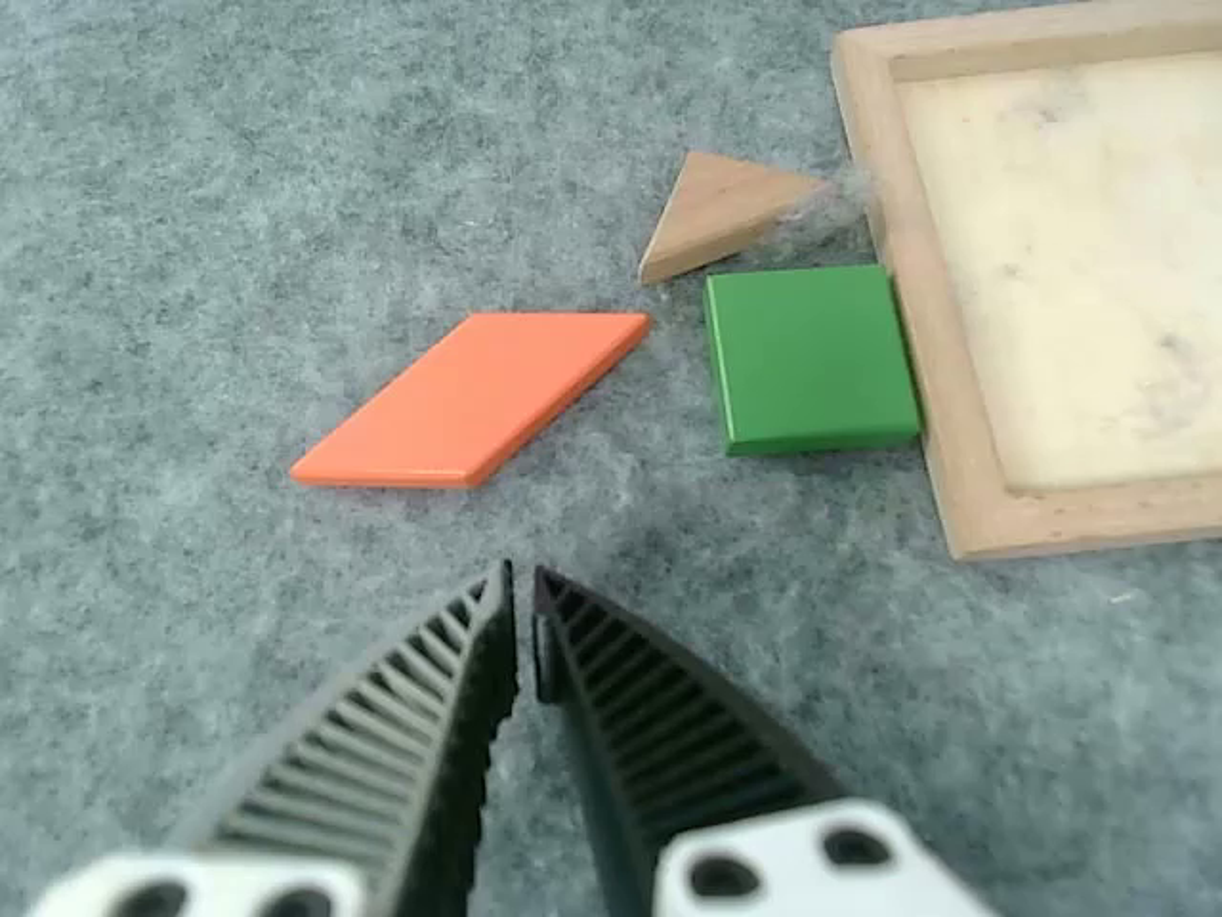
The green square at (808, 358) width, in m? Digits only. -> 0.034
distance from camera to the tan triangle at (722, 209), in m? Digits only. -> 0.173
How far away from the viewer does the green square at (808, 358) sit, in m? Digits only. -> 0.155
